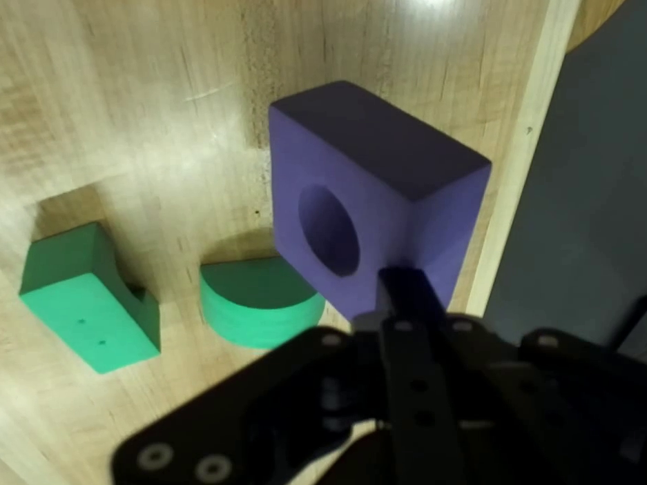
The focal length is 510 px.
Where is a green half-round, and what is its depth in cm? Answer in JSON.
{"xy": [258, 324], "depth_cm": 28.4}
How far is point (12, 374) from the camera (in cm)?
32.0
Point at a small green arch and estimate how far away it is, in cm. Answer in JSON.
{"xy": [85, 324], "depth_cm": 25.5}
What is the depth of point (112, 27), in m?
0.203
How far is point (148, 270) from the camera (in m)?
0.292
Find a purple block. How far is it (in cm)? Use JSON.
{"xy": [380, 208], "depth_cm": 15.8}
